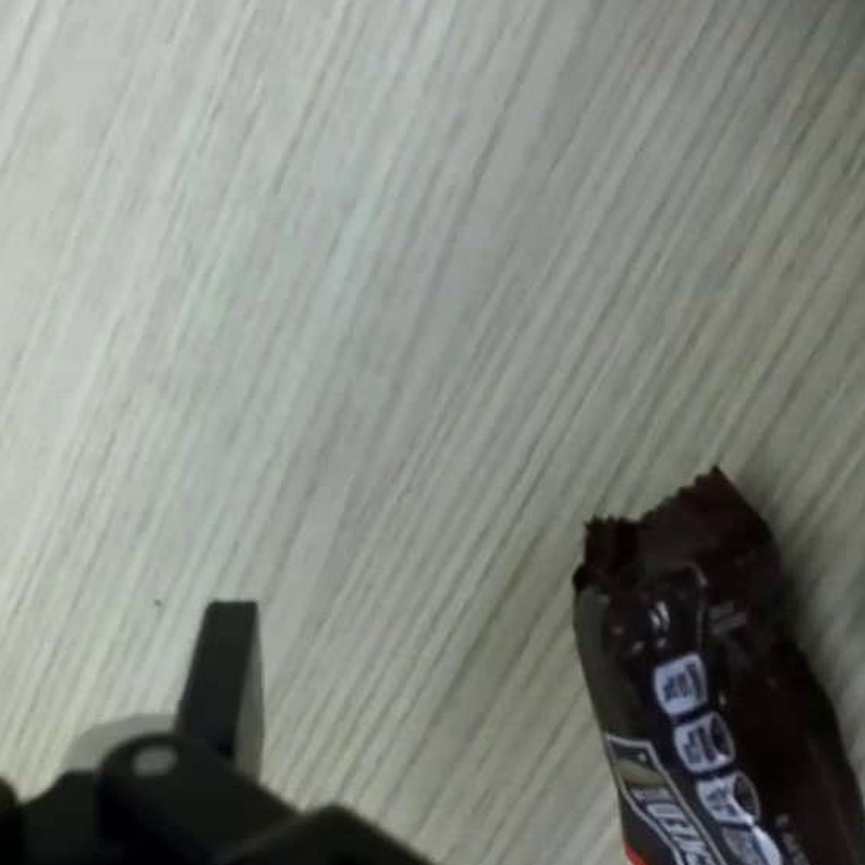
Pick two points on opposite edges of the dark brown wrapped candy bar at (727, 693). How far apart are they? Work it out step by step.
Real size: about 3.3 cm
Opposite edges: (599, 730), (813, 670)
Apparent size = sqrt((813 - 599)^2 + (730 - 670)^2) = 222 px
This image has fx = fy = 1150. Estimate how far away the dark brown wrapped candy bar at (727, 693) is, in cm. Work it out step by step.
Distance from the camera = focal length * real size / apparent size = 1150 * 3.3 / 222 = 17.1 cm
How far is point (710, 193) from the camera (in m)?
0.178
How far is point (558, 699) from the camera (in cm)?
19.3
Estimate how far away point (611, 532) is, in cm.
17.8
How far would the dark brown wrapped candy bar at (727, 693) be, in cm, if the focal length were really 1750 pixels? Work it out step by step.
Distance from the camera = focal length * real size / apparent size = 1750 * 3.3 / 222 = 26.0 cm
